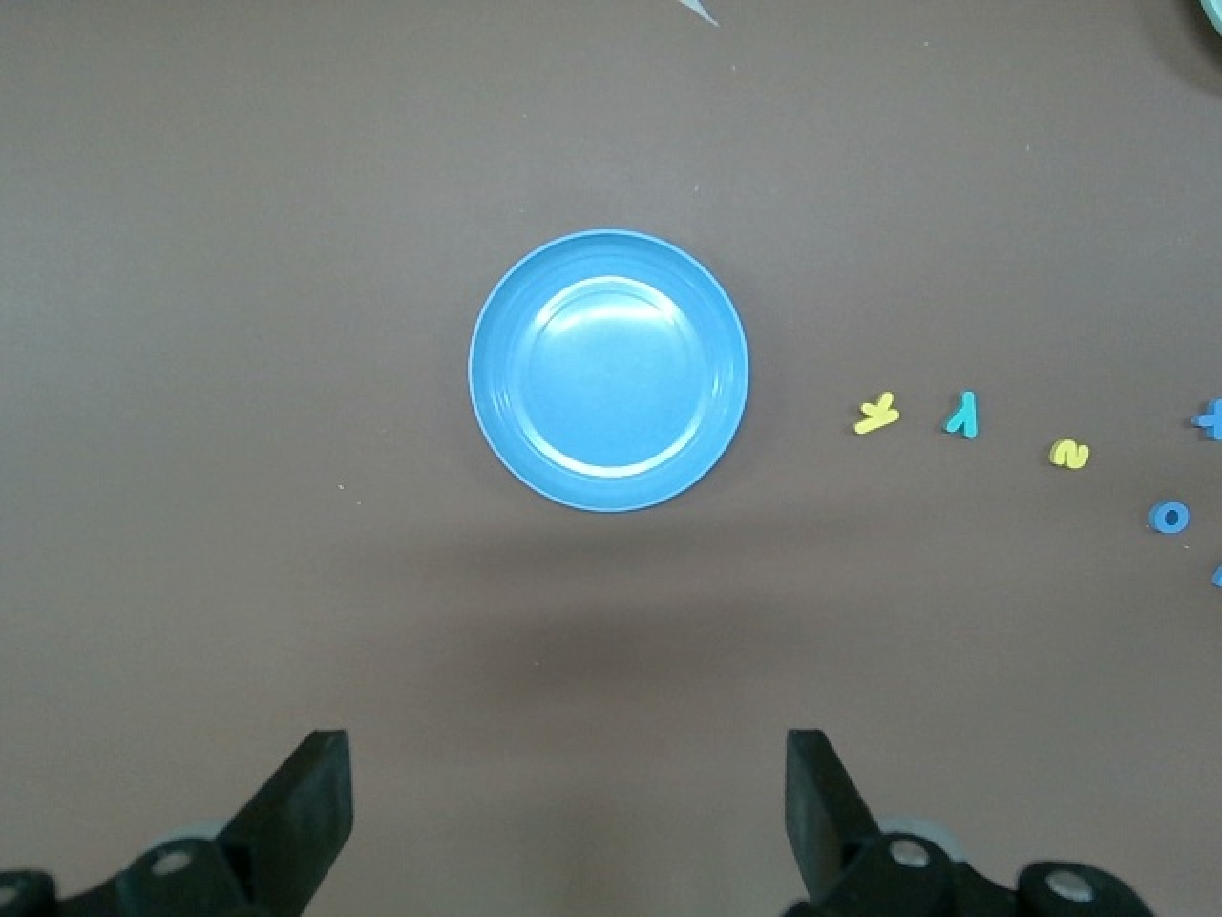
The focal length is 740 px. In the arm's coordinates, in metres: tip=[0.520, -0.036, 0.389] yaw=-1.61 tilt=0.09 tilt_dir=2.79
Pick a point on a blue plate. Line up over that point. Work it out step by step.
Blue plate: pixel (608, 344)
Spot straight below the gripper: (616, 461)
Error right in the picture ≈ -0.004 m
Error up in the picture ≈ 0.084 m
Picture right, in the arm's axes = (cos(yaw), sin(yaw)) = (cos(-1.61), sin(-1.61)) = (-0.039, -0.999)
Picture up, in the arm's axes = (-sin(yaw), cos(yaw)) = (0.999, -0.039)
Move = error right · picture right + error up · picture up = -0.004 · (-0.039, -0.999) + 0.084 · (0.999, -0.039) = (0.084, 0.001) m
Goal = tip + move = (0.520, -0.036) + (0.084, 0.001) = (0.604, -0.035) m
Distance to move = √(0.084² + 0.001²) = 0.084 m
Lined up to begin with (within 0.02 m)? 0.084 ≥ 0.02, so no
